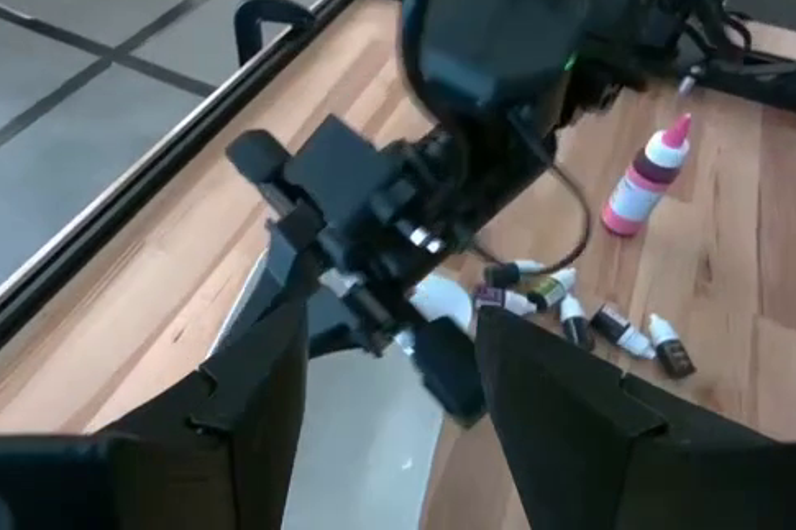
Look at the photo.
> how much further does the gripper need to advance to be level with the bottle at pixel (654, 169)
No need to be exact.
I'd say 31 centimetres.
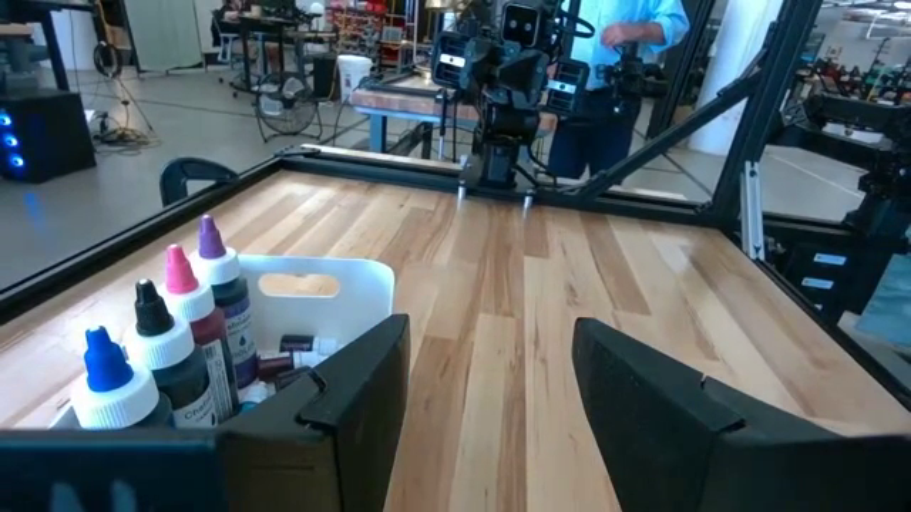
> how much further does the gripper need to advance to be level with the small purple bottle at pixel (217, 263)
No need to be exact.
I'd say 16 centimetres.
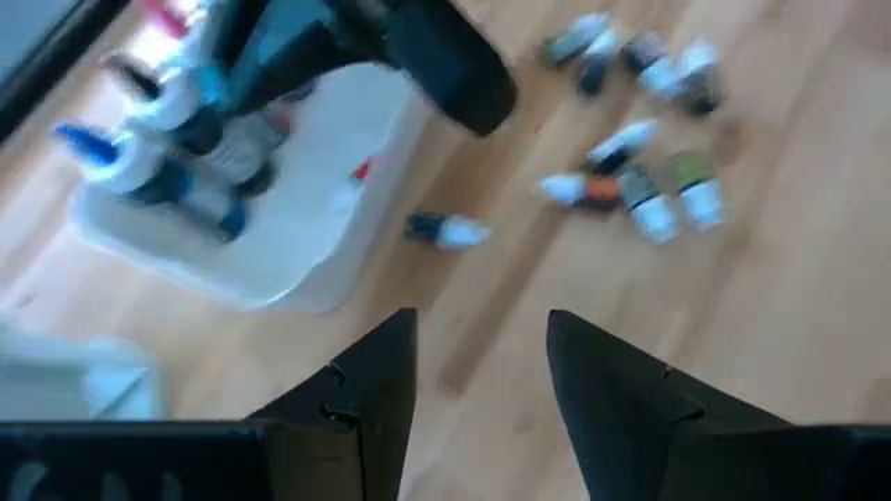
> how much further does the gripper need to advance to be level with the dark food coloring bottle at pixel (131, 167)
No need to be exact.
I'd say 12 centimetres.
